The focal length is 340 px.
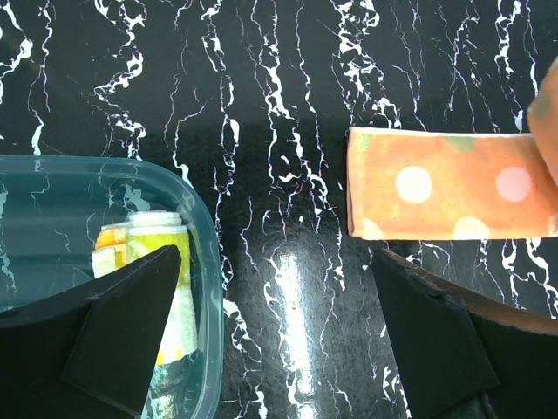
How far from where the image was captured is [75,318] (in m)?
0.075

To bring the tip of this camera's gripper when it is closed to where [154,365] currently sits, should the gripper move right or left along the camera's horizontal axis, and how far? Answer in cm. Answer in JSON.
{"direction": "left", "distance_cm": 4.4}

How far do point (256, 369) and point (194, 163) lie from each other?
0.225 metres

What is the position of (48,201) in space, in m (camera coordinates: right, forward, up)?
(-0.228, 0.331, 0.011)

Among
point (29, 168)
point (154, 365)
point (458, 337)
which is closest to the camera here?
point (458, 337)

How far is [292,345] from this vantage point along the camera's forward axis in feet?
1.177

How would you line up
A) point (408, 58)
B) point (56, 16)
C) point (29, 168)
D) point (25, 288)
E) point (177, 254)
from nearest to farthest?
point (177, 254)
point (29, 168)
point (25, 288)
point (56, 16)
point (408, 58)

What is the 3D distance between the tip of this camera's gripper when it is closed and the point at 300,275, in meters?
0.225

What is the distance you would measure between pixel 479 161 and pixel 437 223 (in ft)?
0.329

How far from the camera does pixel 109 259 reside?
310mm

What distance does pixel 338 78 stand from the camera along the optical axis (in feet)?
1.317

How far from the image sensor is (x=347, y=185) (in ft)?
1.256

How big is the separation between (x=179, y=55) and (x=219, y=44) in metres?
0.047

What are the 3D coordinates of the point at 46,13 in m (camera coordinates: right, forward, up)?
(-0.244, 0.352, 0.208)

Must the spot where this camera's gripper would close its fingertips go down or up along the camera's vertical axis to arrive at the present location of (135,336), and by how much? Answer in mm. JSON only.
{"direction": "down", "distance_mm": 19}

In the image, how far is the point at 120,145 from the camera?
35.0 cm

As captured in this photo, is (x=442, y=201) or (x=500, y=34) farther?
(x=500, y=34)

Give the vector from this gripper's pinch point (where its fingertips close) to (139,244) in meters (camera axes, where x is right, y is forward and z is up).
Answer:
(-0.115, 0.133, -0.007)

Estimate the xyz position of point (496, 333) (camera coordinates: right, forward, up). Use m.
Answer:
(0.043, 0.068, -0.024)

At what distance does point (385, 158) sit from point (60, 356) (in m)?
0.373

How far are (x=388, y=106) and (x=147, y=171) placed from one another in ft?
0.943

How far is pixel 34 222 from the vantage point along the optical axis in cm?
32.7

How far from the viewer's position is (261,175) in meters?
0.372

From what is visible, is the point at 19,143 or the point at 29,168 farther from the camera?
the point at 19,143

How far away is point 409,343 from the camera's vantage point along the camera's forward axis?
11.1cm

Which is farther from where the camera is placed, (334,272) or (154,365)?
(334,272)
